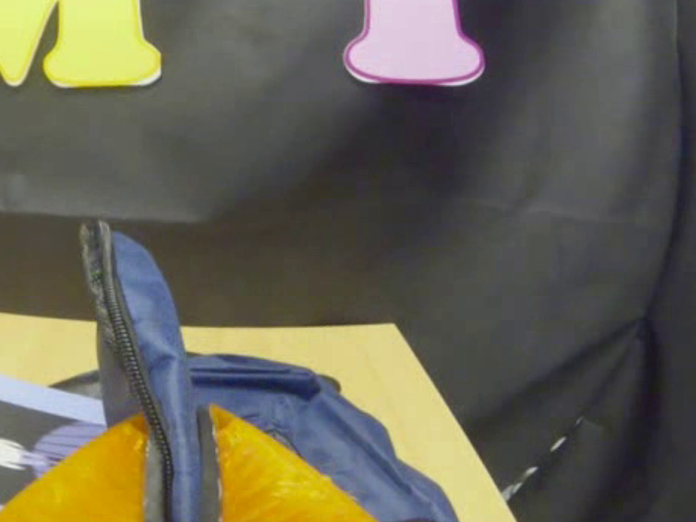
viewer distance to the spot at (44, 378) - 473 mm
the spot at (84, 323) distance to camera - 601 mm
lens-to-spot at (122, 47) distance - 476 mm
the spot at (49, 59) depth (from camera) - 465 mm
